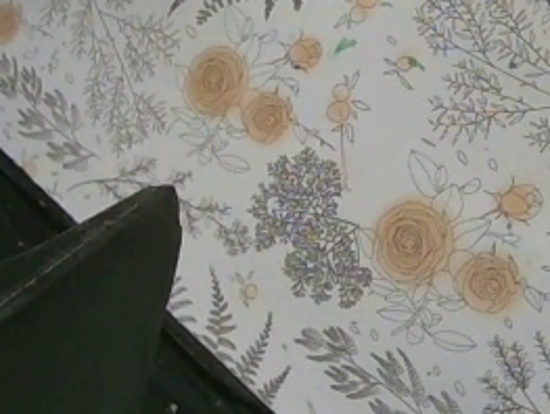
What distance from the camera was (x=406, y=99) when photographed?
0.399 m

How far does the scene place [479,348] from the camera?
370mm

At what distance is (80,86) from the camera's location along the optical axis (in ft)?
1.672

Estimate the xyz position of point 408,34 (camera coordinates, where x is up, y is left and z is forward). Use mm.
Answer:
(86, -67, 401)

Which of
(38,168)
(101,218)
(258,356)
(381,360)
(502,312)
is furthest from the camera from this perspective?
(38,168)

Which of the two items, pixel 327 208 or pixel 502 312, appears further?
pixel 327 208

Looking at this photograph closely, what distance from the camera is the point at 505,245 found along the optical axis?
36.7 cm

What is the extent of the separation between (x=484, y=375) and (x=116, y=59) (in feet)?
0.917

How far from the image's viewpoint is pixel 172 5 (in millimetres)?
481

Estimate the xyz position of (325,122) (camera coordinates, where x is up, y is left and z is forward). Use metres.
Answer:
(0.043, -0.026, 0.421)

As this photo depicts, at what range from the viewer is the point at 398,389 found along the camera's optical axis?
0.388 m

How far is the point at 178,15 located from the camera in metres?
0.478

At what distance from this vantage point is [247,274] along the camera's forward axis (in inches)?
17.19

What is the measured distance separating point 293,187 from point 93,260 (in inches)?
12.37

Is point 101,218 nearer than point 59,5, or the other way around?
point 101,218

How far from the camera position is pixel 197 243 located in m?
0.454

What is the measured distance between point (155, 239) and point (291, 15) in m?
0.317

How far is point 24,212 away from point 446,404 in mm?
284

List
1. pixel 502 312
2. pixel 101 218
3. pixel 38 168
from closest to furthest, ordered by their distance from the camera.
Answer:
pixel 101 218 → pixel 502 312 → pixel 38 168

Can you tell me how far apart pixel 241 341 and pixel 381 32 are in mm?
172

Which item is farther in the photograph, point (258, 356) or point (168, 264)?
point (258, 356)

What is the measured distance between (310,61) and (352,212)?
8.4cm

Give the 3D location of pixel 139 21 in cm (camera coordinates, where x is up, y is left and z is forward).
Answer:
(11.0, 8.0, 49.2)
